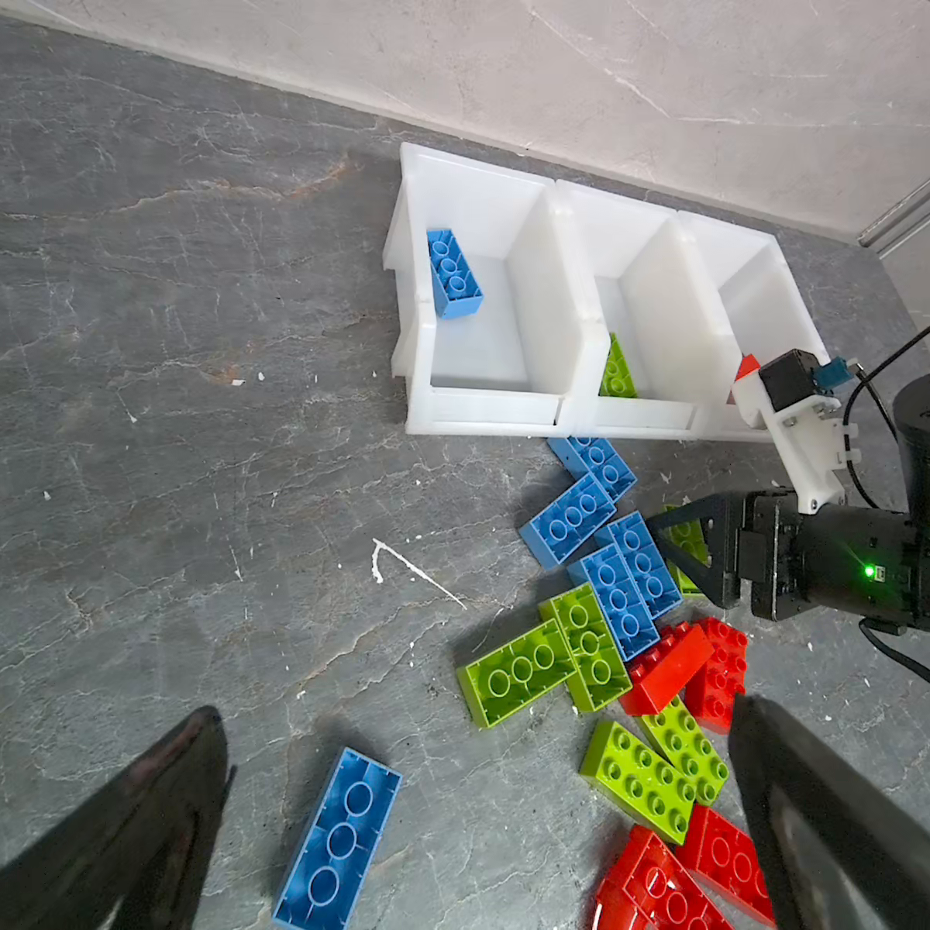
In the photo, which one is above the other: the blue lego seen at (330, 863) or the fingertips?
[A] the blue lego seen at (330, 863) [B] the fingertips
B
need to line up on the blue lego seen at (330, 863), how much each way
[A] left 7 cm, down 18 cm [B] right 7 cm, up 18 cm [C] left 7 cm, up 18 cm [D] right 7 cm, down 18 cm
A
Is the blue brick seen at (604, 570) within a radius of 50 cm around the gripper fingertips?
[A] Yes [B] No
A
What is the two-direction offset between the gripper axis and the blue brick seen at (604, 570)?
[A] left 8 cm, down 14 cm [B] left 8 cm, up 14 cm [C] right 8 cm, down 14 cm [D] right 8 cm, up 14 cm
C
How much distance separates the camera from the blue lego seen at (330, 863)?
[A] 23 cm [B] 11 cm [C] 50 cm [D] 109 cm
A
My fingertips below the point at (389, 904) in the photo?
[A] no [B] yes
A
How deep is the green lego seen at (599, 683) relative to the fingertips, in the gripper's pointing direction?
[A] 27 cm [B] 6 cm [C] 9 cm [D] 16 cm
D
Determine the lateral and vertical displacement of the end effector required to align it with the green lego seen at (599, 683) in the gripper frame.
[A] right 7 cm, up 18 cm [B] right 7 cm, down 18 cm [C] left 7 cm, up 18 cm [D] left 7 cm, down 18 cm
B
